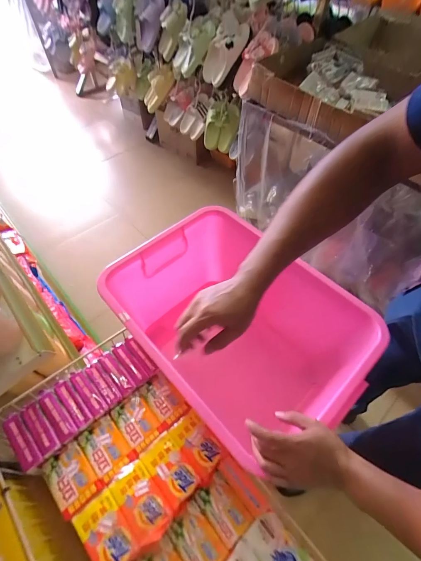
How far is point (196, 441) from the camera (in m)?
0.562
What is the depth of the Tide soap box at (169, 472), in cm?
54.8
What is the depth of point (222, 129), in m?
1.508
